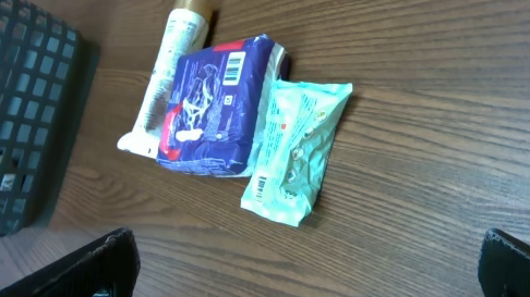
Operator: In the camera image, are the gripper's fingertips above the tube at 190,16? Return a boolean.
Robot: false
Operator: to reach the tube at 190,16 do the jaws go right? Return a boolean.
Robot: false
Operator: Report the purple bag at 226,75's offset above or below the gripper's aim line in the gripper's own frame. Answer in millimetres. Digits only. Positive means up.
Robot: -28
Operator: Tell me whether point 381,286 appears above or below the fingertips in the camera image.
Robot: below
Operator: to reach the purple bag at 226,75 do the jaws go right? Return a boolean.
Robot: false
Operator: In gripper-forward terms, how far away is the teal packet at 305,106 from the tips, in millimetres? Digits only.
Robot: 210
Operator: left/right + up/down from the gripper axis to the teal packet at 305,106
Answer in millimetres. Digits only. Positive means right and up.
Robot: (-2, -45)
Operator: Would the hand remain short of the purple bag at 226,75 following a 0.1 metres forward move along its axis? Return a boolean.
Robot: true
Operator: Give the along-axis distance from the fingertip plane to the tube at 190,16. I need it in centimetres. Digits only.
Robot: 34.3
